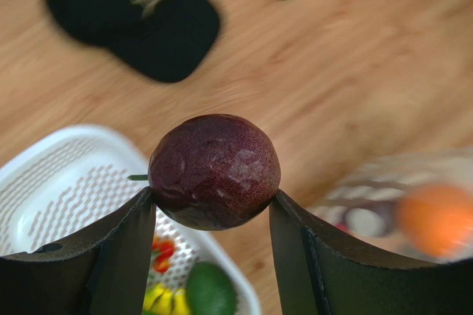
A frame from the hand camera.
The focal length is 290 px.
[request] The dark purple round fruit — how wide is it in reality?
(a) 6 cm
(b) 2 cm
(c) 3 cm
(d) 13 cm
[reply] (a)
